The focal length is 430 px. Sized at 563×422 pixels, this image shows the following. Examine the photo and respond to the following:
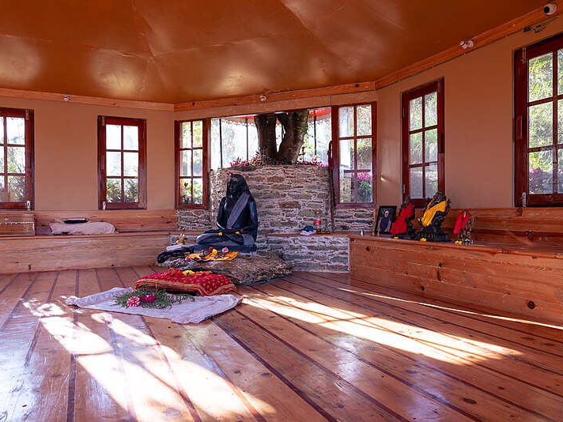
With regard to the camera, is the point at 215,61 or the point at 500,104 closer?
the point at 500,104

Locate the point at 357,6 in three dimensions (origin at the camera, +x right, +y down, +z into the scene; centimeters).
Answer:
(98, -264, 563)

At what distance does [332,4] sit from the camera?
5.68 metres

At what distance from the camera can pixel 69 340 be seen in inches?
138

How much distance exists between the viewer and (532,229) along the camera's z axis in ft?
16.2

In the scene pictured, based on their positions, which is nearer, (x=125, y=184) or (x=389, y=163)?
(x=389, y=163)

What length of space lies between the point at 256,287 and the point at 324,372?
323 centimetres

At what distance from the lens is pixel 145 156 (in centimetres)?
867

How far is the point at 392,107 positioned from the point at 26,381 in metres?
6.31

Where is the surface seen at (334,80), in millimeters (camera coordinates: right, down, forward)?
(925, -2273, 7558)

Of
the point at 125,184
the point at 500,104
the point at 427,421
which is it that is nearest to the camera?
the point at 427,421

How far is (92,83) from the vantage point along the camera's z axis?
7738 mm

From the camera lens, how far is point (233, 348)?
3.35 metres

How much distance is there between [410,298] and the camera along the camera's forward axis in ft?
17.3

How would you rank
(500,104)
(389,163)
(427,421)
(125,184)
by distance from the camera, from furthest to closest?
(125,184) → (389,163) → (500,104) → (427,421)

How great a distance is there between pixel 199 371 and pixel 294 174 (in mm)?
5338

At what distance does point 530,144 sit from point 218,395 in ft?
15.0

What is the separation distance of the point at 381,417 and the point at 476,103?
477 cm

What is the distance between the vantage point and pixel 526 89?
5137mm

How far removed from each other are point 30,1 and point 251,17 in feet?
9.67

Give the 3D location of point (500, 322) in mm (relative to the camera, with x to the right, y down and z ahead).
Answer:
(2071, 1054, 4172)

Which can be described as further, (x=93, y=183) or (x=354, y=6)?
(x=93, y=183)

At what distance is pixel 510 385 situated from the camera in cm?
265
